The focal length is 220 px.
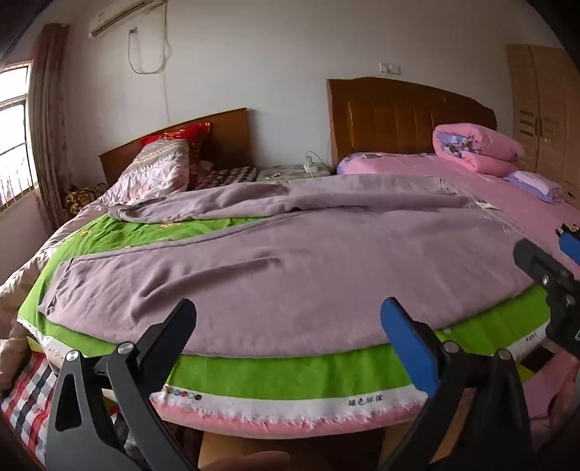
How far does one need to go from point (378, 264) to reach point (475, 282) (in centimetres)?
11.8

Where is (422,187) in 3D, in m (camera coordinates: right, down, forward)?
(0.317, -0.123, 0.458)

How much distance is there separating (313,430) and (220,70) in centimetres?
188.4

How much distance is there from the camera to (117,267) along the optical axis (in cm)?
27.3

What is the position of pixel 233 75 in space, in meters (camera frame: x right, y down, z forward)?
(-0.404, -1.211, 1.298)

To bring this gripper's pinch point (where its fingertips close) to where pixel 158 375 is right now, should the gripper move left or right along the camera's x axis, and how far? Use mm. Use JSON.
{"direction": "left", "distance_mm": 50}

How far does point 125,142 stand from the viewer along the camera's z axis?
1467 millimetres

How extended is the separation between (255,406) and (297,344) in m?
0.059

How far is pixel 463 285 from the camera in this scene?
0.588 feet

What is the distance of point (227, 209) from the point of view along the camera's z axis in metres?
0.379

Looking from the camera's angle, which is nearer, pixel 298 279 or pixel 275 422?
pixel 275 422

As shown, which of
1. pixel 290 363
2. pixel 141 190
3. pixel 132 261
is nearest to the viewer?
pixel 290 363

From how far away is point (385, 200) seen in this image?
0.358 m

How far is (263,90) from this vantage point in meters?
1.370

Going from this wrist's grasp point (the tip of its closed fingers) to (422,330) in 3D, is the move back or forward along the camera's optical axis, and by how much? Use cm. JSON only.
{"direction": "back", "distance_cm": 6.0}

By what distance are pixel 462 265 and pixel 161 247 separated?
40.8 centimetres

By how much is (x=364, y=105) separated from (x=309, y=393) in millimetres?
1665

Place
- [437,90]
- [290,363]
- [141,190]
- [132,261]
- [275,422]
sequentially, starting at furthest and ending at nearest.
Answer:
[437,90]
[141,190]
[132,261]
[290,363]
[275,422]

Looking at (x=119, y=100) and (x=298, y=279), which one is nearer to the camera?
(x=298, y=279)

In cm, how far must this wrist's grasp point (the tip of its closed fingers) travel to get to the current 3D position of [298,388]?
7.1

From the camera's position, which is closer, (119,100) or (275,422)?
(275,422)

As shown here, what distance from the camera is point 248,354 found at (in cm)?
15.8

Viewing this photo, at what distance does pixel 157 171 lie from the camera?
1.135 metres

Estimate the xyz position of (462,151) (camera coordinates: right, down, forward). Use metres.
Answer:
(1.133, -0.574, 1.061)

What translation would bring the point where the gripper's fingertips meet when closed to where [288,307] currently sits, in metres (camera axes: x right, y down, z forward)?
(0.000, 0.025, 0.062)

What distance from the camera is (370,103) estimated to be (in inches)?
51.47

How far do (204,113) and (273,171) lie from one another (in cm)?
72.8
